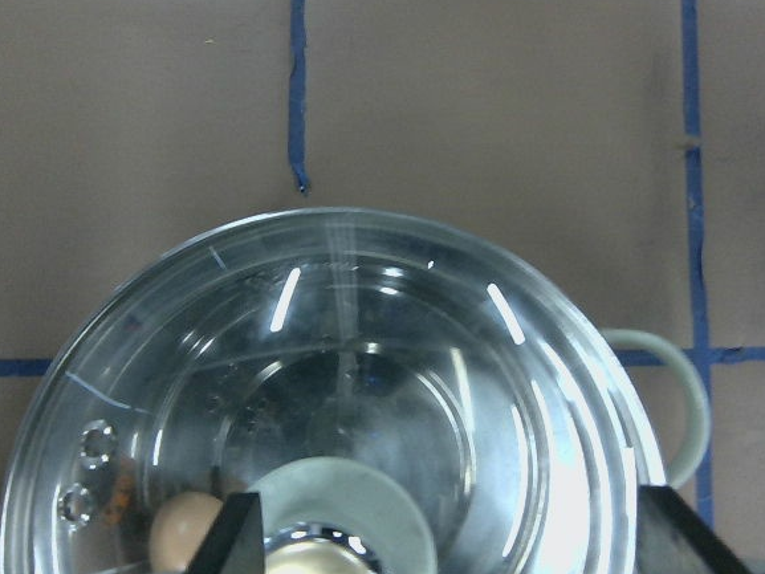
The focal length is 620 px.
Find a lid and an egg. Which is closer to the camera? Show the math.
Lid: pixel (389, 342), depth ~ 31.8 cm
Egg: pixel (182, 521), depth ~ 28.6 cm
Compare the depths: 28.6 < 31.8
Closer: egg
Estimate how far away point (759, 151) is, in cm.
37.6
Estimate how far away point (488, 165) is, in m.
0.371
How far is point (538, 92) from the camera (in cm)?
37.5
